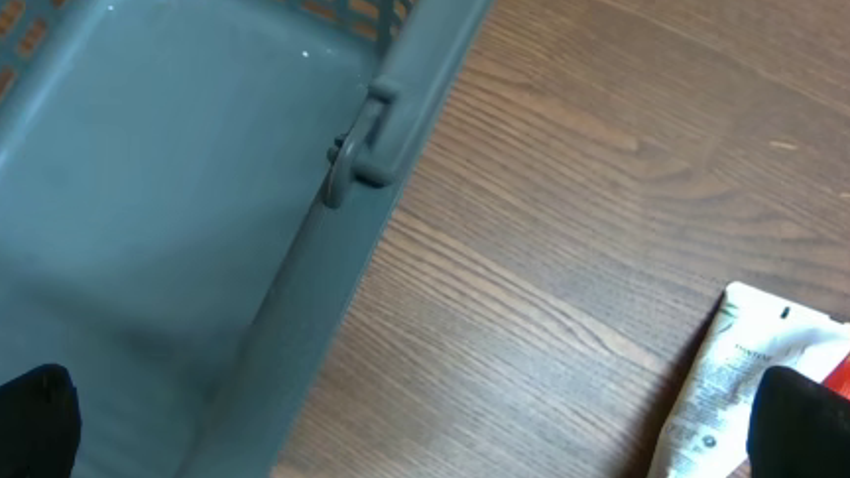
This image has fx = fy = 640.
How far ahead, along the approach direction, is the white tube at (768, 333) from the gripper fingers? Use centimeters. About 21.8 centimeters, forward only.
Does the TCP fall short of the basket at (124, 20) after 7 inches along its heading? yes
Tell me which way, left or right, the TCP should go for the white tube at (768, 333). For the white tube at (768, 333), it's right.
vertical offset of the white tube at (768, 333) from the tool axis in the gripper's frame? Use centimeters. The gripper should go 16.9 centimeters down.
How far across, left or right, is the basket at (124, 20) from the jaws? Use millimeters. Just about 187 millimeters left.
